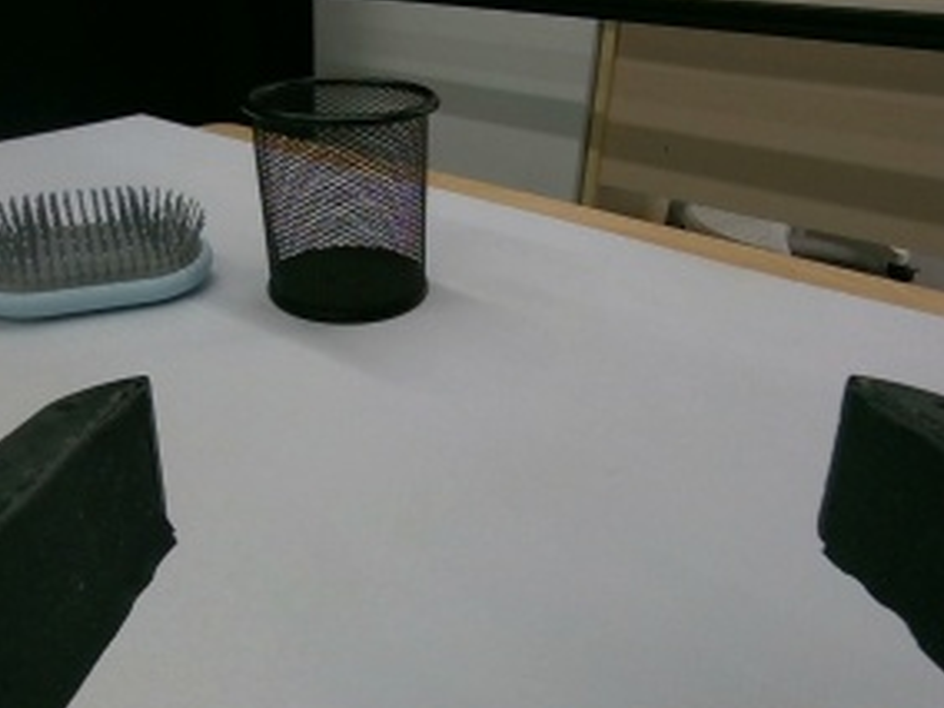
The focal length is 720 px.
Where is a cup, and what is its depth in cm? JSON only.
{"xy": [337, 127], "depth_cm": 29.7}
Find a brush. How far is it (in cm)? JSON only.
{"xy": [98, 250], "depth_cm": 35.5}
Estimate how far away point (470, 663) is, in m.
0.187
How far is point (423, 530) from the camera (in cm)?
22.9
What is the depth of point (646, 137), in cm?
146.5
